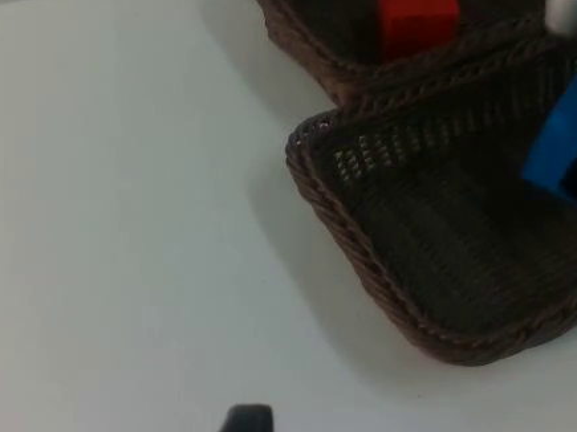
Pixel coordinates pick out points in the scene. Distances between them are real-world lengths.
The straight-line distance between the spot at pixel (422,362) and the spot at pixel (413,306) is 0.065 m.
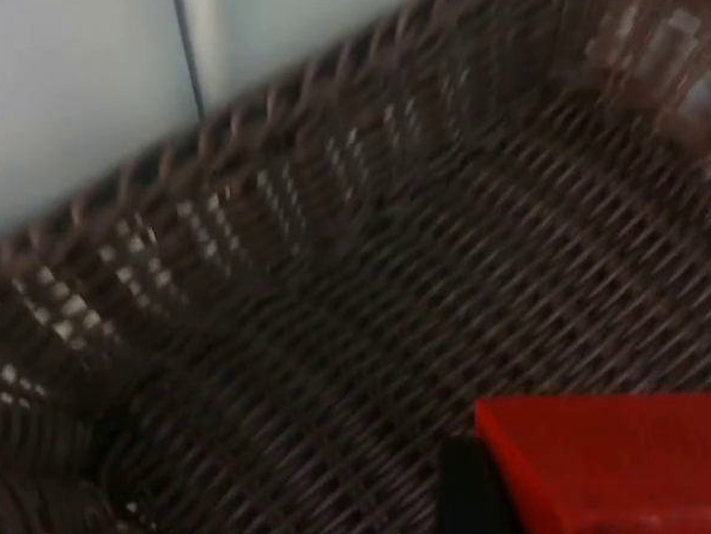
The straight-line distance between the spot at pixel (559,79) and the spot at pixel (515,360) is 0.108 m.
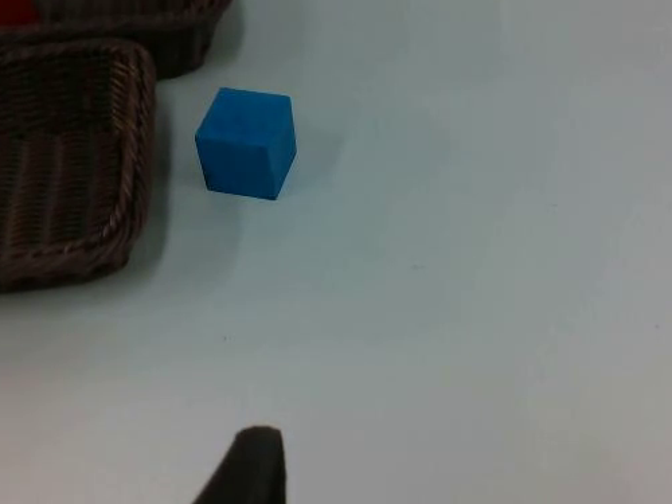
The straight-line distance between the spot at pixel (85,241) and the spot at pixel (593,88) is 0.369 m.
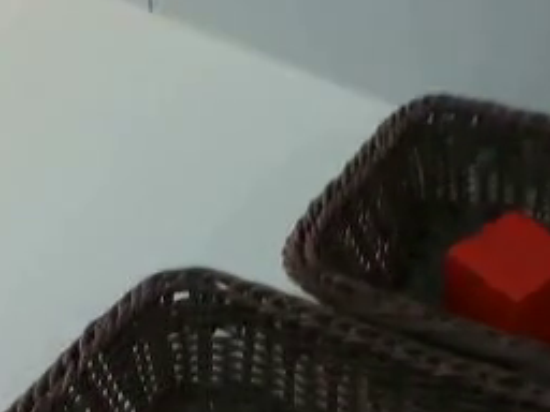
The straight-line distance between the spot at pixel (147,252) and the spot at pixel (355,162) is 0.139 m.
